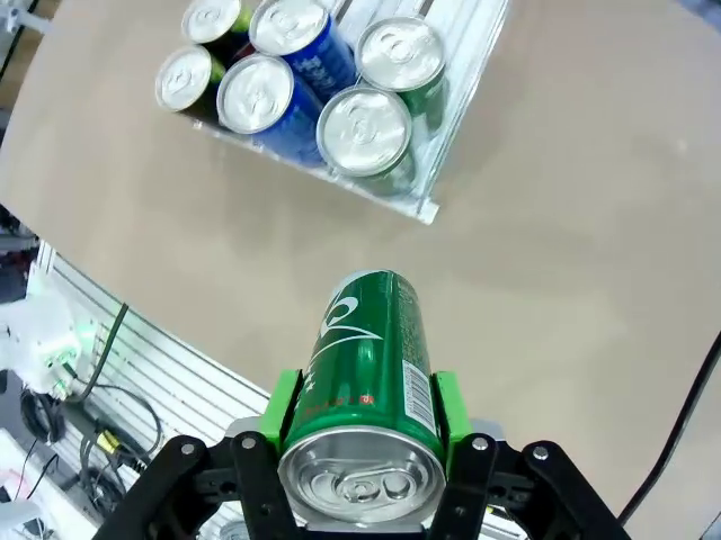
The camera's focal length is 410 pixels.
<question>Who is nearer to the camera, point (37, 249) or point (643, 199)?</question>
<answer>point (643, 199)</answer>
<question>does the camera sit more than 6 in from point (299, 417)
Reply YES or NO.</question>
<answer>NO</answer>
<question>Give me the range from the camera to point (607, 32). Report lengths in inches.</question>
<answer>11.7</answer>
